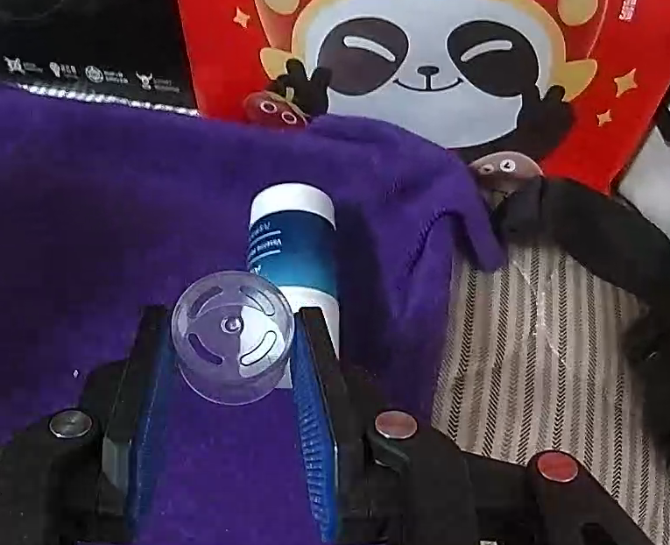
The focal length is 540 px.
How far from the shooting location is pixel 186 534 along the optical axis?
175mm

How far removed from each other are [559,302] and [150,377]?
0.207 meters

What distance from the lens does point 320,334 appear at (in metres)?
0.109

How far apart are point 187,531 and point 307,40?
0.199 m

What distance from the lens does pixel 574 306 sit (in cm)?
24.1

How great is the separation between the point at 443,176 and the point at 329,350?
0.438 ft

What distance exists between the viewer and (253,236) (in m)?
0.212

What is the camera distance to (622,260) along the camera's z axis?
9.29 inches

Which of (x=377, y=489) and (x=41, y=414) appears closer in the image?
(x=377, y=489)

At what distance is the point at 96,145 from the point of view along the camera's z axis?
9.55 inches

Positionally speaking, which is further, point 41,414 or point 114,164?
point 114,164

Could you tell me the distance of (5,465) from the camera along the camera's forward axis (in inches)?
2.36

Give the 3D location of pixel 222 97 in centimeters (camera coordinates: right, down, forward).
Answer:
(-5.4, -8.5, 25.0)

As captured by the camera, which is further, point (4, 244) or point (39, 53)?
point (39, 53)

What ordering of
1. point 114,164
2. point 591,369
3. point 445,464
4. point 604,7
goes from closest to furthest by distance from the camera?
1. point 445,464
2. point 604,7
3. point 591,369
4. point 114,164

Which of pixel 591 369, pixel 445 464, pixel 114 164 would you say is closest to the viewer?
pixel 445 464

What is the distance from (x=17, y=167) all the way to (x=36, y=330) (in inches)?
3.97

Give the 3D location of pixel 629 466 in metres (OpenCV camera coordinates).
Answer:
(0.131, 0.088, 0.201)

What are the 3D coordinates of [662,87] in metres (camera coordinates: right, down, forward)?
(0.150, -0.072, 0.197)

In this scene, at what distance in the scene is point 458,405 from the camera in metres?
0.214

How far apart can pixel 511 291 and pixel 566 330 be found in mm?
33

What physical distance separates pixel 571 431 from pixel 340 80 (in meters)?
0.183

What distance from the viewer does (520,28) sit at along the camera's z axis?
0.188m
